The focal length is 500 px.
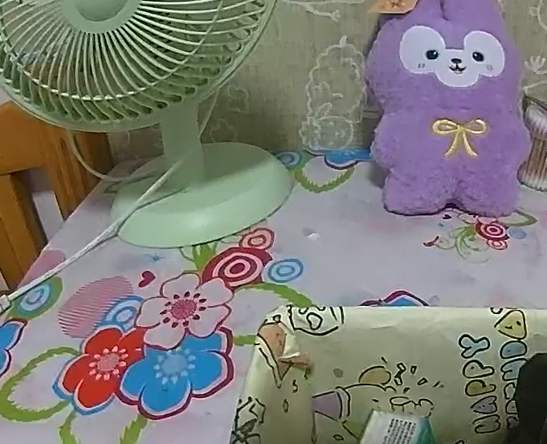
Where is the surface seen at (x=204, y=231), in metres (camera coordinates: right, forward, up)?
(-0.056, 0.401, -0.006)

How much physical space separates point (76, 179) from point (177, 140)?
19.6 cm

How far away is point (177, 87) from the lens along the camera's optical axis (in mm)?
325

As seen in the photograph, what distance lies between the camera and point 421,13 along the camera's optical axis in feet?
1.318

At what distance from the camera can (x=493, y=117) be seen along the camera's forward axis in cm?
37.2

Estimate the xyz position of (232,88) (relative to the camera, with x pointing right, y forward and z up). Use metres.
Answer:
(-0.050, 0.523, 0.143)

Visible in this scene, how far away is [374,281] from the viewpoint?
0.336 metres

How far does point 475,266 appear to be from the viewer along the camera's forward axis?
33.9 centimetres

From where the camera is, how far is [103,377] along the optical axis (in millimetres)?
288

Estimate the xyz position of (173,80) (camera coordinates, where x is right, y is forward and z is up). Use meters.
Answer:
(-0.070, 0.317, 0.094)

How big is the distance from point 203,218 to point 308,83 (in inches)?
7.70

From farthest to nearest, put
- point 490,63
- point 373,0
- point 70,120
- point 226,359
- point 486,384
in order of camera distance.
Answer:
point 373,0 → point 490,63 → point 70,120 → point 226,359 → point 486,384

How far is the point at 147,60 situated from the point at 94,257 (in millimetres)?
180

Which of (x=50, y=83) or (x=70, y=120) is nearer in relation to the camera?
(x=50, y=83)

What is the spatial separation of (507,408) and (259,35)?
270 millimetres

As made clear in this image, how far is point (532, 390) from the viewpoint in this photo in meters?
0.091

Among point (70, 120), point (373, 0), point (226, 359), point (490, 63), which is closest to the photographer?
point (226, 359)

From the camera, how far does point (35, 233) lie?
0.630 metres

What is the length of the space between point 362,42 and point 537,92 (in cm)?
19.1

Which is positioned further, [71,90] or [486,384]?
[71,90]

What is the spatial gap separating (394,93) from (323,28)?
0.129 m

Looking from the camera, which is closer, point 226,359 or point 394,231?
point 226,359

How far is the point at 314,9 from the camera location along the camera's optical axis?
467mm
